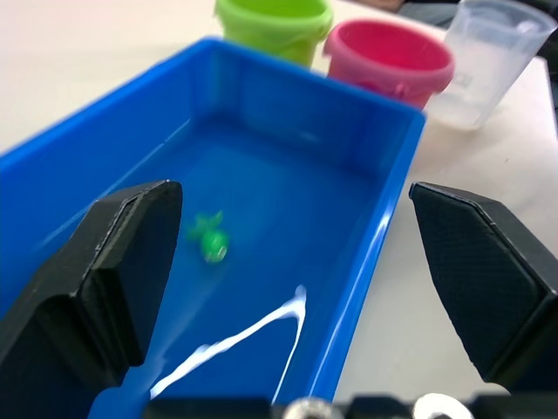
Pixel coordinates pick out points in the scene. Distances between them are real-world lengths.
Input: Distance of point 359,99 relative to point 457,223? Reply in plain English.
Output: The distance is about 22.4 centimetres.
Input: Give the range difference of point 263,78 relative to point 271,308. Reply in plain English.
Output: Point 263,78 is 8.8 centimetres farther back.
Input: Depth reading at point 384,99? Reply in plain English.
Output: I'd estimate 27.7 centimetres.
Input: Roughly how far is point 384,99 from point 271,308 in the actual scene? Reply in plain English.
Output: Roughly 18.6 centimetres.
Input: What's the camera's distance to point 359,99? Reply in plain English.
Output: Roughly 27.9 centimetres from the viewpoint.
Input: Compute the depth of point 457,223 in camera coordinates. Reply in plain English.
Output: Roughly 7.7 centimetres from the viewpoint.
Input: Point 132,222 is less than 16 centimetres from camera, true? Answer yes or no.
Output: Yes.
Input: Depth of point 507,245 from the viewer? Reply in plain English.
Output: Roughly 6.3 centimetres from the viewpoint.
